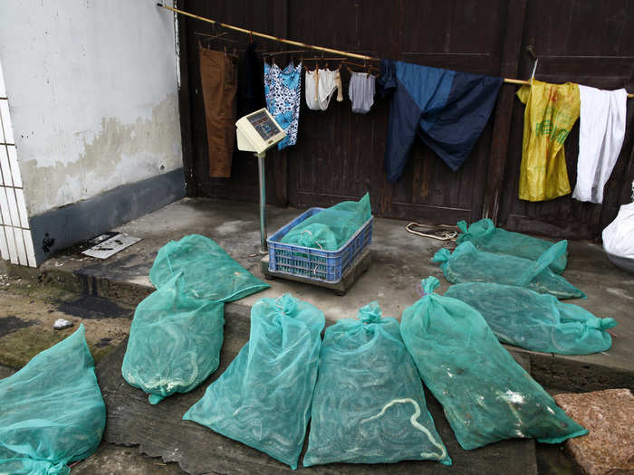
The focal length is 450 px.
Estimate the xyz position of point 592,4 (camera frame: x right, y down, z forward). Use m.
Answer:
(2.73, -2.31, 4.45)

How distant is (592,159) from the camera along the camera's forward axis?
4.53 metres

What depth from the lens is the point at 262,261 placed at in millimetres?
3934

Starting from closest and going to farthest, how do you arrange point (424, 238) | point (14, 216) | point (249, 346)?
point (249, 346) < point (14, 216) < point (424, 238)

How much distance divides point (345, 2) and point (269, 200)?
260 centimetres

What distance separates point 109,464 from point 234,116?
4159 millimetres

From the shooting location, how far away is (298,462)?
2.49 metres

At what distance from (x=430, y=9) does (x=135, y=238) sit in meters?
4.09

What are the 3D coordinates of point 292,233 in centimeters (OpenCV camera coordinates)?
(-21, -3, 372)

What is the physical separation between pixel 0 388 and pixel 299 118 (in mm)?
4185

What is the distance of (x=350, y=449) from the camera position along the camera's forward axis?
246cm

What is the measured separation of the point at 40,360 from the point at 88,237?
6.78 feet

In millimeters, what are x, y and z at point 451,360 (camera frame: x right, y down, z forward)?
(829, 759, 2770)

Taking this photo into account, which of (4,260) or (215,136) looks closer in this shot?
(4,260)

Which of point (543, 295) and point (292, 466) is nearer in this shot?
point (292, 466)

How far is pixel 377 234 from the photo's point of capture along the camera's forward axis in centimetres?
515

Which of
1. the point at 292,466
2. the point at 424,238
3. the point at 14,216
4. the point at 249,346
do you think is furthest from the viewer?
the point at 424,238

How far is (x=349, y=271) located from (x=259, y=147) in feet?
4.23

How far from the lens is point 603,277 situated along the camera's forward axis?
4.14 meters

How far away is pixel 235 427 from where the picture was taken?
2615 millimetres

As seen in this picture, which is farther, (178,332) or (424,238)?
(424,238)

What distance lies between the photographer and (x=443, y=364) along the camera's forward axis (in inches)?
110

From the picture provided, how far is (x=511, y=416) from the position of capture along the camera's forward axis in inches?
102
